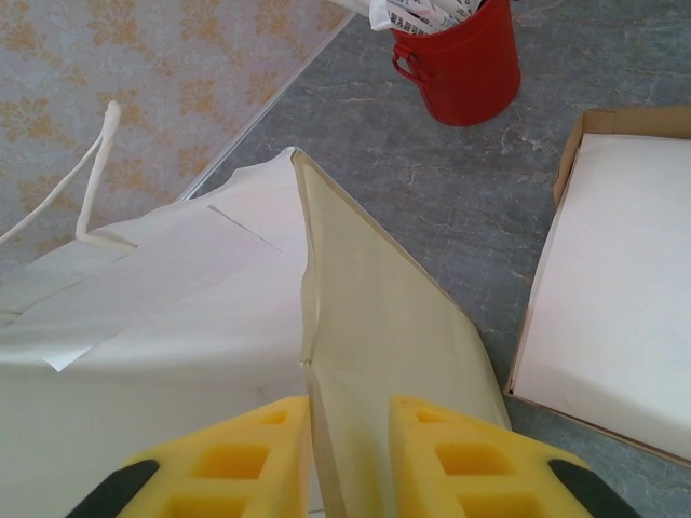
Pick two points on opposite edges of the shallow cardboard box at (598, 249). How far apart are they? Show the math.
Physical span ≈ 21.2 cm
Edges: (598, 110), (598, 427)
Apparent span = 427 - 110 = 317 px
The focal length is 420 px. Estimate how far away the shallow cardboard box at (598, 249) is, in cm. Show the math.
Distance = focal length * physical span / apparent span = 420 * 21.2 / 317 = 28.1 cm
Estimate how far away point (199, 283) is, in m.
0.181
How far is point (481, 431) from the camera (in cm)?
7.2
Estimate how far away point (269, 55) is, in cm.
57.1
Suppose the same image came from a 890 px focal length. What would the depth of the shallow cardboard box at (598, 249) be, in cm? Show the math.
Distance = focal length * physical span / apparent span = 890 * 21.2 / 317 = 59.5 cm
